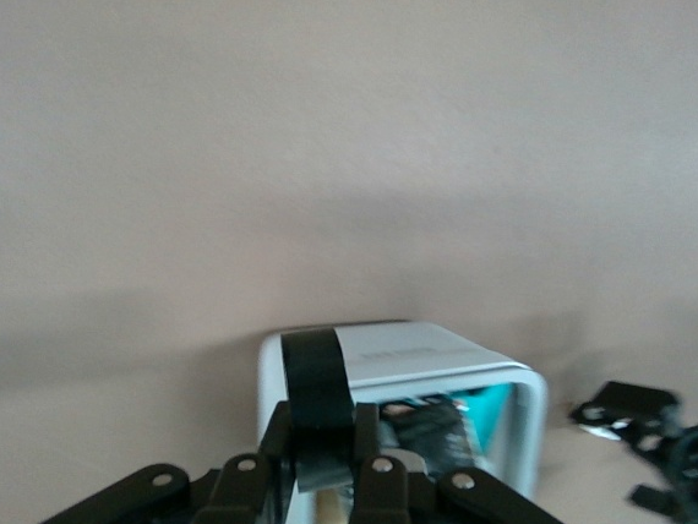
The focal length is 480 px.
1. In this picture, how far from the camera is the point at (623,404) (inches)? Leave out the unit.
14.8
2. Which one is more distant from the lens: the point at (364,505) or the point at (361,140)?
point at (361,140)
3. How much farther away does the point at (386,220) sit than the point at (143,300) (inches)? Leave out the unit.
2.0
